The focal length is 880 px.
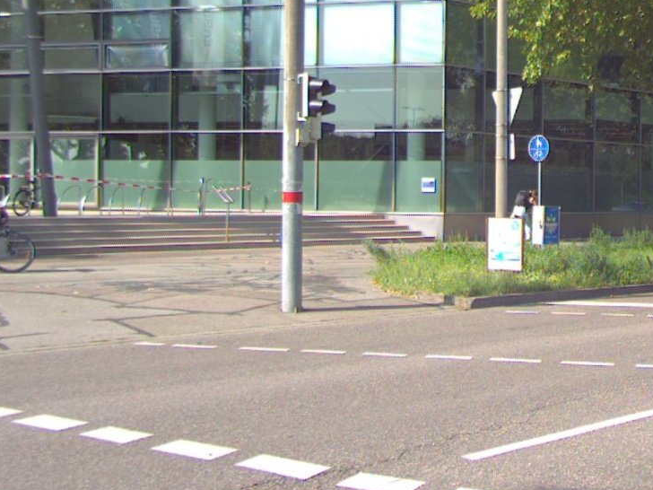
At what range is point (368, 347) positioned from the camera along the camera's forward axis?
369 inches

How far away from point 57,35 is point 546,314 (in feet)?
81.9

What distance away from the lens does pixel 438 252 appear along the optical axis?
1623 centimetres

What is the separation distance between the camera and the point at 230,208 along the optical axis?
2560cm

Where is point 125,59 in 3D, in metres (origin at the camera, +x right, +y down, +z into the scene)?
(-6.52, -5.95, 31.06)

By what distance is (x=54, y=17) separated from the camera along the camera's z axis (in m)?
39.0

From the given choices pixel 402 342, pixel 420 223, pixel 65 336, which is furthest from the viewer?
pixel 420 223

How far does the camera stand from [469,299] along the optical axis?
43.8 feet

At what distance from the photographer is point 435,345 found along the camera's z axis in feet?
30.0

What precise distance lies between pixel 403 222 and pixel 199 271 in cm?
1199

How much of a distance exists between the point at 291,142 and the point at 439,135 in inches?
598

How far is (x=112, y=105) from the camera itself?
4958 centimetres

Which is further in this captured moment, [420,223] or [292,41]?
[420,223]

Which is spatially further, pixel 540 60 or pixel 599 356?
pixel 540 60

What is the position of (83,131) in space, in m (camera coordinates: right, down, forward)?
(-7.97, -3.71, 31.89)

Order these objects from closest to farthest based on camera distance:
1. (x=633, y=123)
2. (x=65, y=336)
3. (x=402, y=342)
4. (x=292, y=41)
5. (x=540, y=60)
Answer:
(x=402, y=342), (x=65, y=336), (x=292, y=41), (x=540, y=60), (x=633, y=123)

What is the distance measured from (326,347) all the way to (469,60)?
1981 centimetres

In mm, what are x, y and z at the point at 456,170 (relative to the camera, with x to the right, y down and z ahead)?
(6229, -3417, 42106)

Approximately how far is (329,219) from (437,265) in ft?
38.5

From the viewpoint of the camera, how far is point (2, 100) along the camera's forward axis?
41298 millimetres

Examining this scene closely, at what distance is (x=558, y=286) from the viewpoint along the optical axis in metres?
14.4

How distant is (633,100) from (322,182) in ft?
57.3

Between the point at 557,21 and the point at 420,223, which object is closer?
the point at 557,21
